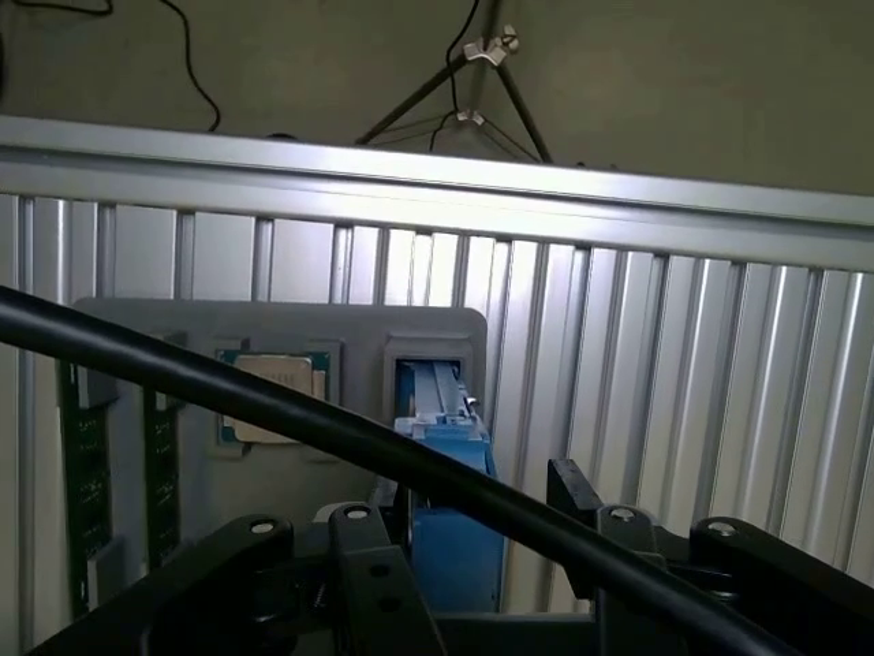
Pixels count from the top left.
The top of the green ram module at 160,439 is 0.030 m above the work surface.
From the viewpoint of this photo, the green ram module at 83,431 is 0.251 m away.
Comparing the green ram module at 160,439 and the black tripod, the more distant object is the black tripod.
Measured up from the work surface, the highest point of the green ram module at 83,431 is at 0.032 m.
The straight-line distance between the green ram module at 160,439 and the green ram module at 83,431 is 0.035 m.
